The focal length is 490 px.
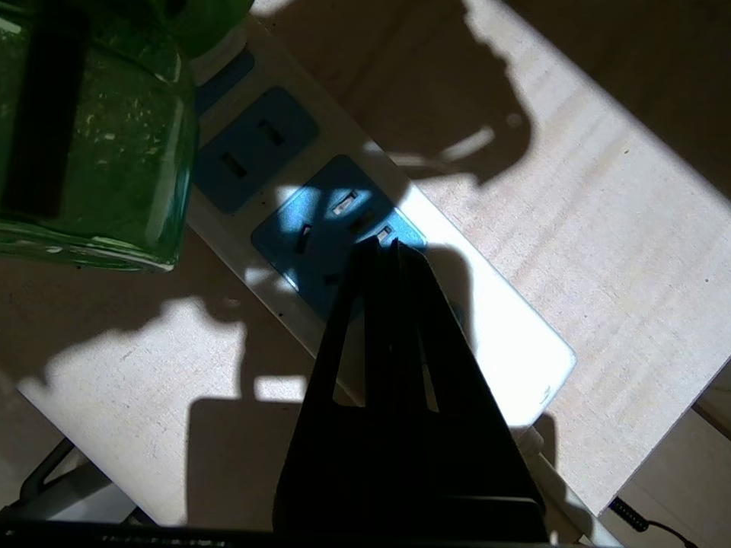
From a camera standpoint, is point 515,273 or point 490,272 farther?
point 515,273

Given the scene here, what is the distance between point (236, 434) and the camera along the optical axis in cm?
16.3

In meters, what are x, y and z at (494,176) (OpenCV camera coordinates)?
(0.046, -0.035, 0.178)

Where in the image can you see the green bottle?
(17, 121)

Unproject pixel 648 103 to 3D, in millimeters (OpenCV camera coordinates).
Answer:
(102, -62, 181)

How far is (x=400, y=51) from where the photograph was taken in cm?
17.9

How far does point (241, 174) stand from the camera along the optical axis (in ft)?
0.43

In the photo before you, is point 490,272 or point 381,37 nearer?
point 490,272

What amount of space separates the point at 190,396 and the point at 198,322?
2.5 cm

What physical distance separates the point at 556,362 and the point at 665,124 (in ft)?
0.36

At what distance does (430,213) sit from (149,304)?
101 mm

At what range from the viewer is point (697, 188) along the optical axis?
18.1cm

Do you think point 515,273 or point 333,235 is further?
point 515,273

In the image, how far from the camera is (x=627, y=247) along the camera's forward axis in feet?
0.58

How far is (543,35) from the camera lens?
0.589 feet

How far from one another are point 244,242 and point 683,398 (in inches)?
6.28

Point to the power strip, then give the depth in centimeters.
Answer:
[505, 335], 13.1 centimeters

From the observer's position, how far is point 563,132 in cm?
17.9

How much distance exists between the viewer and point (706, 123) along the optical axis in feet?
0.60
